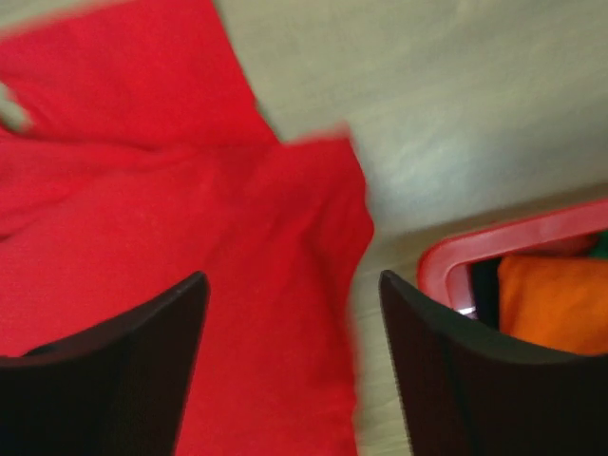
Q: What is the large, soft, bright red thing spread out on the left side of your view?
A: It is a piece of red fabric, possibly a garment.
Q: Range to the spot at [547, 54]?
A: 0.243 m
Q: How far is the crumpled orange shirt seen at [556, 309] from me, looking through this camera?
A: 0.207 m
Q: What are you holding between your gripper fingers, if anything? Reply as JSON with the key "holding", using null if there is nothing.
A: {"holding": null}
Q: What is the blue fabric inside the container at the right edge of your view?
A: The fabric visible in that container is mainly orange, not blue.
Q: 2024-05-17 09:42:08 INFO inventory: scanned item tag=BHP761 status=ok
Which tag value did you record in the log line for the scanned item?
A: BHP761
